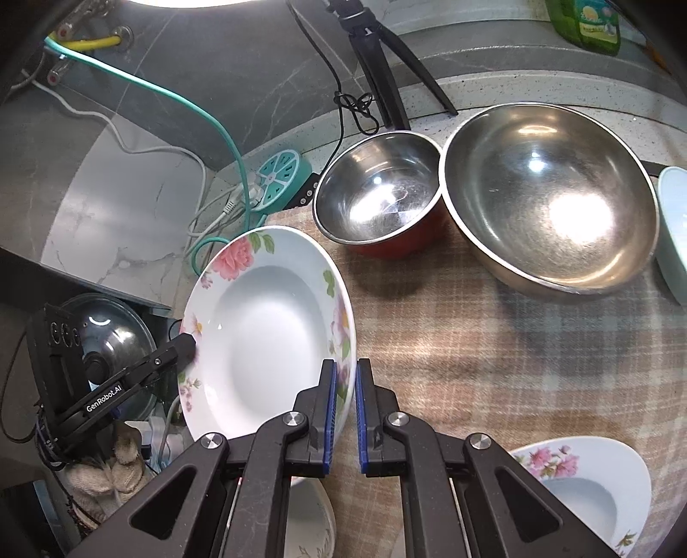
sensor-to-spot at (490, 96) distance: 8.7 inches.
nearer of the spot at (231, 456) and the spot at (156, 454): The spot at (231, 456).
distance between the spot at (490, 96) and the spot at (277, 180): 12.6 inches.
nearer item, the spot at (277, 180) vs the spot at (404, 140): The spot at (404, 140).
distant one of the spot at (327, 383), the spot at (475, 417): The spot at (475, 417).
